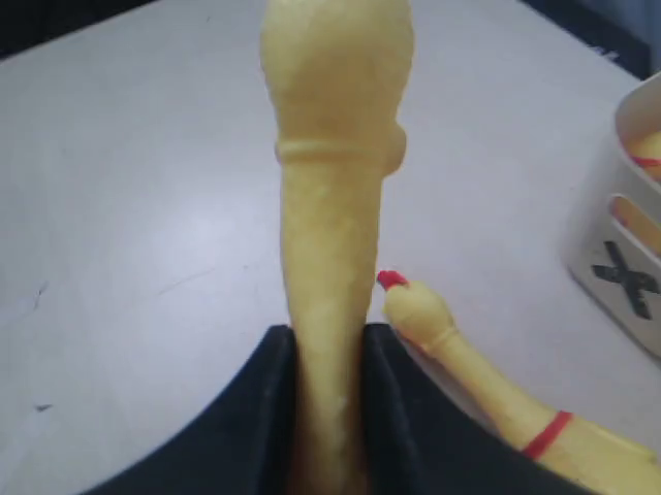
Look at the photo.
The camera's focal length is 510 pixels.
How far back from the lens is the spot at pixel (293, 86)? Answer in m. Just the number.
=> 0.109
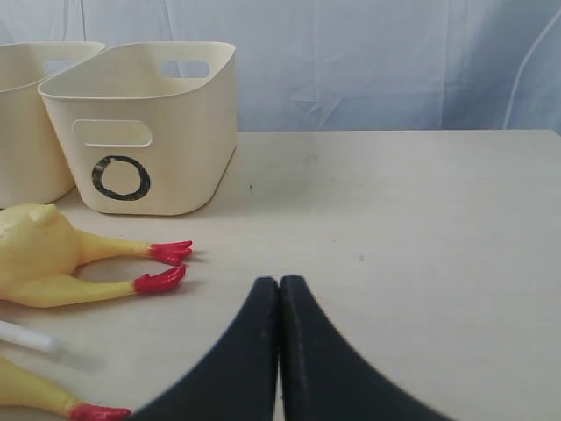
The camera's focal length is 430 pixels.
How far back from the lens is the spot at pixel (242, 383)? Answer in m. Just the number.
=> 0.069
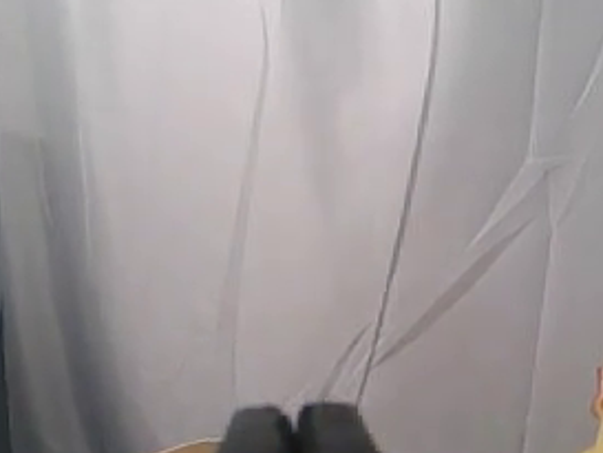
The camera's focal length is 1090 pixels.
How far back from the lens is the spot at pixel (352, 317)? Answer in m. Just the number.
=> 0.970
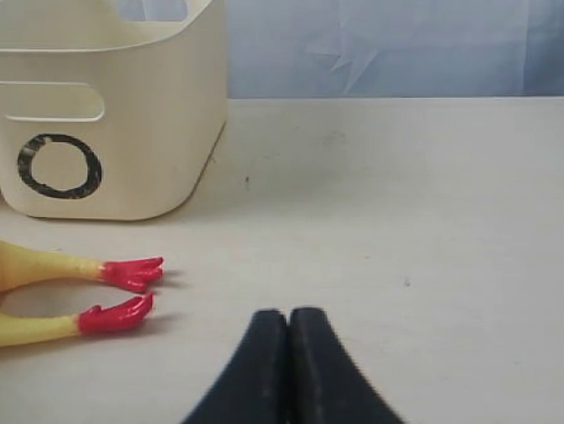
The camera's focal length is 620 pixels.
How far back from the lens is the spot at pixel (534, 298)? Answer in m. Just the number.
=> 0.404
